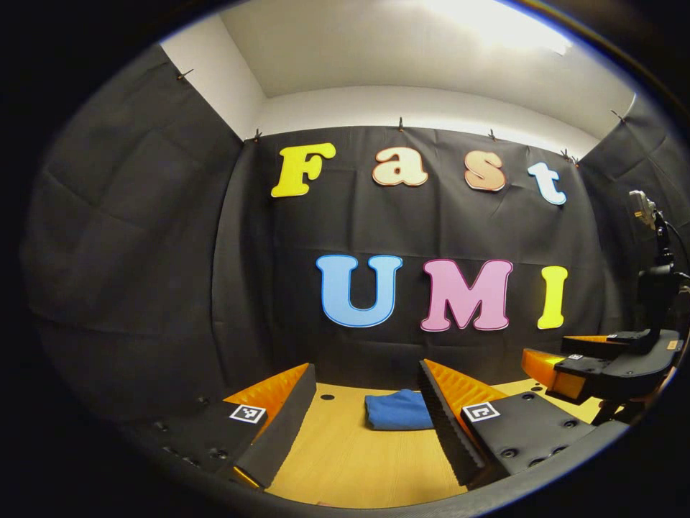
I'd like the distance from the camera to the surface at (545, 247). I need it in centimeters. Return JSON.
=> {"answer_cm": 60.1}
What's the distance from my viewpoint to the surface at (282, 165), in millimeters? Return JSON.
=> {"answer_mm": 908}
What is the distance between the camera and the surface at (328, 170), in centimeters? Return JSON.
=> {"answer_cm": 84.5}
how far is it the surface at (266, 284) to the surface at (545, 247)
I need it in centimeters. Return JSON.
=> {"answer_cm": 109.5}
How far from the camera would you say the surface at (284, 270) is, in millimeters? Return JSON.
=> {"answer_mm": 855}
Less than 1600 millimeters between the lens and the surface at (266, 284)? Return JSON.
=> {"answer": true}
